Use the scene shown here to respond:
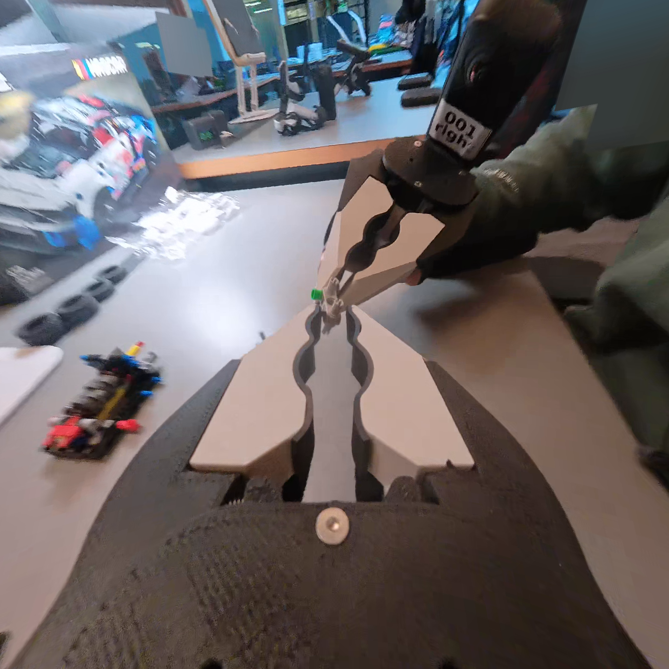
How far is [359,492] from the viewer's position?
186mm

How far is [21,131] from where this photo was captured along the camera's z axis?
1.283ft

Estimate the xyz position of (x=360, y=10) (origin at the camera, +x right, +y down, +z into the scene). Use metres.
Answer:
(0.398, -4.900, 4.246)

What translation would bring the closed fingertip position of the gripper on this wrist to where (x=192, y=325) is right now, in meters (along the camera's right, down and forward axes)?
(-0.169, 0.003, 0.183)

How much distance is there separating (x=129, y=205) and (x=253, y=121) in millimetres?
677

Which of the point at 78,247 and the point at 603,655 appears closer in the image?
the point at 603,655

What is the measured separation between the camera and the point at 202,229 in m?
0.51

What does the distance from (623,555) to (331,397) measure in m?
0.19

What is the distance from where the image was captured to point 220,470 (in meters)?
0.06

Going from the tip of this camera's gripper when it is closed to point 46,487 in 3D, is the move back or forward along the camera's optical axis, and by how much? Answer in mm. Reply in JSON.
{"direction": "forward", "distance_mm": 68}

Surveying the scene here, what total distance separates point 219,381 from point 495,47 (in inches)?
8.09

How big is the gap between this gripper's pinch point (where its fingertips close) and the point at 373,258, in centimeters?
4.6

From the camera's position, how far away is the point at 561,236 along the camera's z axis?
45.5cm

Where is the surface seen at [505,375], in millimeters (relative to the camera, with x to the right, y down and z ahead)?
(141, 34, 231)

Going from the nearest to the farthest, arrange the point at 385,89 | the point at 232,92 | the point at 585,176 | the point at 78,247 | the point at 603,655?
the point at 603,655
the point at 585,176
the point at 78,247
the point at 385,89
the point at 232,92

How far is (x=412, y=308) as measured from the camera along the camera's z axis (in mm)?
305

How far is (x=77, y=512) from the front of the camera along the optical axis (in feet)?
0.67

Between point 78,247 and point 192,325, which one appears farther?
point 78,247

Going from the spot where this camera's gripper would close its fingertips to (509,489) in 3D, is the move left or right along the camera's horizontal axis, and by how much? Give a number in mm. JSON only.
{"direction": "right", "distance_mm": 37}

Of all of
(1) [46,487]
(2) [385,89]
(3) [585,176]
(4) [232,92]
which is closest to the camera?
(1) [46,487]

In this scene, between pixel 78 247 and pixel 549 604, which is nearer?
pixel 549 604

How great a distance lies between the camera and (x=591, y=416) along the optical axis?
0.20 m

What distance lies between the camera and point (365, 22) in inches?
134.76

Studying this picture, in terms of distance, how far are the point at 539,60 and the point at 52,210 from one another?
24.28 inches

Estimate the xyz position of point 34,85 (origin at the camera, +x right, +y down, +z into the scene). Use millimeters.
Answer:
(-424, -351, 396)

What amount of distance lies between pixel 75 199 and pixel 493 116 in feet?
1.98

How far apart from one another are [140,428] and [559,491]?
31.6 cm
